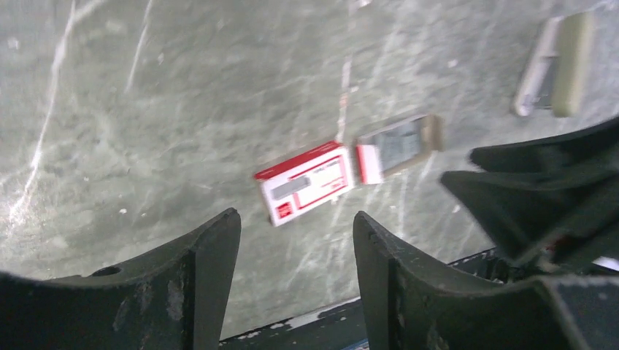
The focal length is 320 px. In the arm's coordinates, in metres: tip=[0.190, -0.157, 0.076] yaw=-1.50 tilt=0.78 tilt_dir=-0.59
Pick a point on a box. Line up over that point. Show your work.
Box: pixel (308, 180)
Spot straight below the gripper: (240, 172)
Gap right in the image ~ 0.044 m
Gap up in the image ~ -0.007 m
Image right, in the arm's axes = (cos(yaw), sin(yaw)) = (cos(-1.50), sin(-1.50)) = (0.071, -0.997)
Image up, in the arm's axes = (-sin(yaw), cos(yaw)) = (0.997, 0.071)
Move = gap right * image right + gap up * image up = 0.044 * (0.071, -0.997) + (-0.007) * (0.997, 0.071) = (-0.004, -0.044) m
New position = tip + move = (0.190, -0.157) + (-0.004, -0.044) = (0.186, -0.201) m
Distance to move = sqrt((-0.004)**2 + (-0.044)**2) = 0.044 m
Lined up before moving (within 0.02 m)? 0.044 >= 0.02, so no
